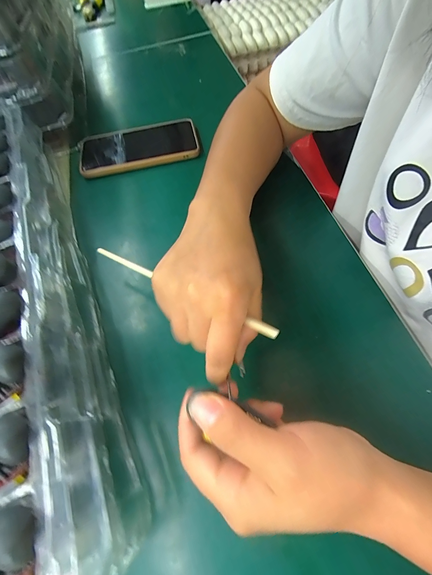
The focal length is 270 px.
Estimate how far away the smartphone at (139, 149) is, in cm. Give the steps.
Edge pixels: (80, 159), (199, 137)
Actual size across the line of sight ≈ 17.2 cm
Size in pixels = √((199 - 80)² + (159 - 137)²) = 121 px
Depth = focal length × actual size / size in pixels = 270 × 17.2 / 121 = 38.4 cm
